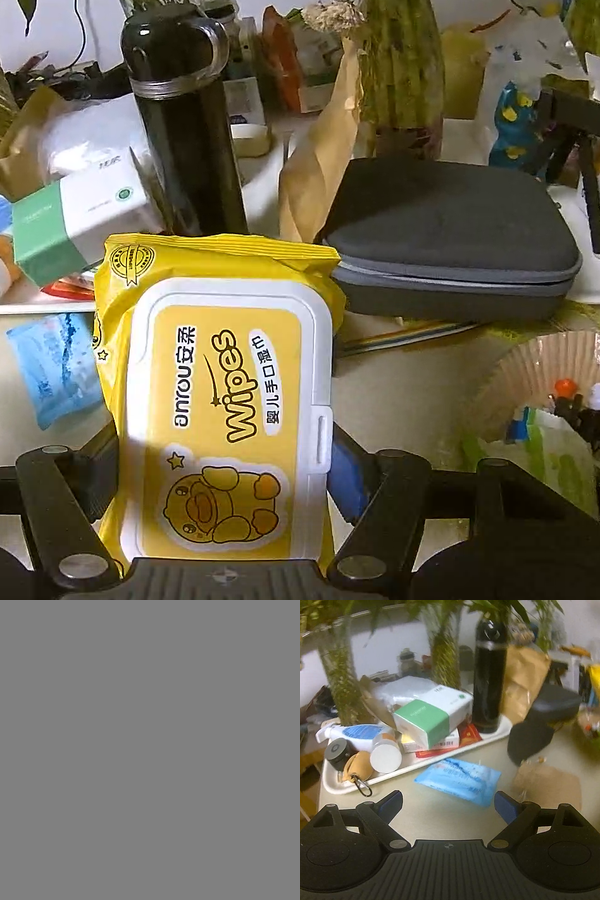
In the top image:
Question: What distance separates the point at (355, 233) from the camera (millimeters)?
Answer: 348 millimeters

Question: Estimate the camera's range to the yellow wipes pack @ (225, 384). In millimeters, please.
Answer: 119 millimeters

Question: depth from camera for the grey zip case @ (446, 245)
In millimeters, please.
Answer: 335 millimeters

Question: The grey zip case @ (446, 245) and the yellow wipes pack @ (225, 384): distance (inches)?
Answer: 10.2 inches

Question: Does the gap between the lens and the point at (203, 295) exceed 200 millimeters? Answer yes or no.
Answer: No

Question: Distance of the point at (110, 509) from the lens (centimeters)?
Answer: 10.8 centimeters

